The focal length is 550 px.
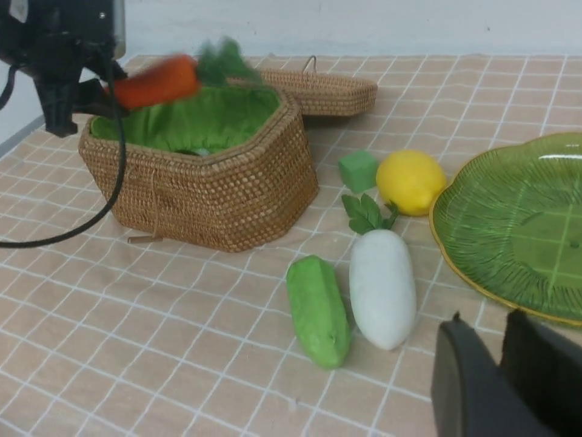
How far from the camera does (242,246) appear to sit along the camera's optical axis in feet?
1.998

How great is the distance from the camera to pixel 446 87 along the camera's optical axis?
2.563 ft

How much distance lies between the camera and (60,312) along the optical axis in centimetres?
61.3

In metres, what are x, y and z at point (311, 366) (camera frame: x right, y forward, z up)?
(0.018, 0.482, -0.130)

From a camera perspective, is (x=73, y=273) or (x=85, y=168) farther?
(x=85, y=168)

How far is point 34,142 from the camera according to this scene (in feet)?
3.218

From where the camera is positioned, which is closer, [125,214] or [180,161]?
[180,161]

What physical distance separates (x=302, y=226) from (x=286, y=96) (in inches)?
5.72

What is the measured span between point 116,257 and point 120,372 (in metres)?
0.179

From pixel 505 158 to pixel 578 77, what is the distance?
0.228 metres

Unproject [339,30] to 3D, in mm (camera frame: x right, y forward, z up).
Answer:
(81, 936, 315)

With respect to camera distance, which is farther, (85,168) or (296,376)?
(85,168)

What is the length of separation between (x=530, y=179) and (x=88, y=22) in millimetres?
456

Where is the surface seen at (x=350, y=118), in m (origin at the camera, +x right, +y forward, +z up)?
(0.083, 0.782, 0.141)

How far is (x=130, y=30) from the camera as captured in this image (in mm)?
1145

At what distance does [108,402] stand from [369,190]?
0.360m

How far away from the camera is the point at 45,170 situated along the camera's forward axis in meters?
0.884

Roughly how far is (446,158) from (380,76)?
0.248 meters

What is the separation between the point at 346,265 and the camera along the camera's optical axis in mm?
562

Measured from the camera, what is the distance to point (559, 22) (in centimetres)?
78.5

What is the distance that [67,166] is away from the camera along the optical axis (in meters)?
0.874

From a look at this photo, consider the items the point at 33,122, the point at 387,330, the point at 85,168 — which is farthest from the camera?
the point at 33,122

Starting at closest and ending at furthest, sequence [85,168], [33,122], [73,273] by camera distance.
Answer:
1. [73,273]
2. [85,168]
3. [33,122]
